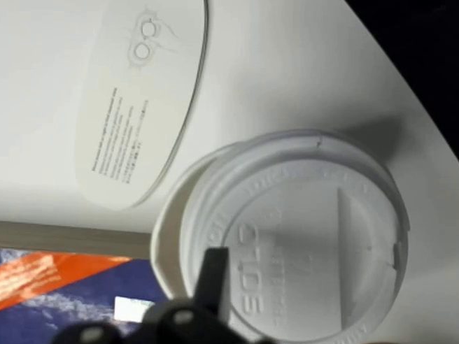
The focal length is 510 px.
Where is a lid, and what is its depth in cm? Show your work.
Position in the image: (295, 202)
Edge pixels: (190, 196), (400, 279)
Size in pixels = √((400 − 190)² + (279 − 196)²) = 226 px
Actual size ≈ 8.4 cm
Depth = focal length × actual size / size in pixels = 510 × 8.4 / 226 = 19.0 cm
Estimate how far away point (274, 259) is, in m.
0.184
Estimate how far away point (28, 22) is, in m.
0.303
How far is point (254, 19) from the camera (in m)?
0.290
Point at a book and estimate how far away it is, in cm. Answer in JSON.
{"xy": [0, 281], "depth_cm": 29.5}
